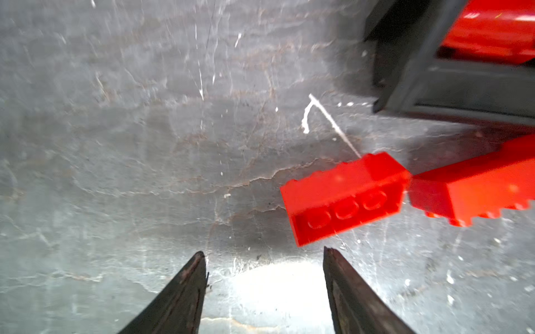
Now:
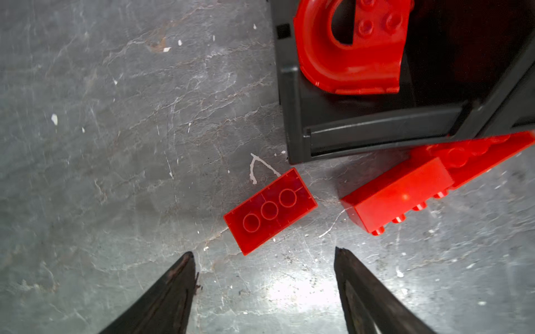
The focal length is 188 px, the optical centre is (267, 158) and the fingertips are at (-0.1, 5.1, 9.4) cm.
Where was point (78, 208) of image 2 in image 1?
[68, 103]
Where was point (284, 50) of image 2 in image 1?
out of view
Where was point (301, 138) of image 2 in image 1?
[423, 72]
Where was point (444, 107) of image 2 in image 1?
out of view
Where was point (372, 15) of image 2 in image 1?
out of view
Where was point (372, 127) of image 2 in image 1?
[509, 85]
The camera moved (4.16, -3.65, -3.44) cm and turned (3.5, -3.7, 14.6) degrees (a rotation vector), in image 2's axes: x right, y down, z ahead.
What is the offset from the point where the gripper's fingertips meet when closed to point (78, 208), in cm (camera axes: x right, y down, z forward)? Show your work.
In image 1: (68, 103)
Lens distortion: small, but non-square pixels can throw off triangulation
Depth by eye ~ 17.6 cm
Right of the camera ~ -17.7 cm
Down from the camera ~ 4.4 cm
From the fingertips = (right, down, depth) - fingertips = (-17.7, 4.4, 17.6) - (-0.1, 5.1, 9.4) = (-17.6, -0.7, 8.2) cm
If I closed now, would that point be between the fingertips? no
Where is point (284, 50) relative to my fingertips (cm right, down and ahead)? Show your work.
In image 1: out of view, so can't triangulate
Depth by eye ~ 8.7 cm
Right of the camera ~ 0.8 cm
Down from the camera ~ -4.6 cm
From the fingertips = (right, down, depth) - fingertips = (0.8, -4.6, 8.7) - (-0.1, 5.1, 9.4) = (0.9, -9.7, -0.7) cm
If I closed now, would that point be between the fingertips? no
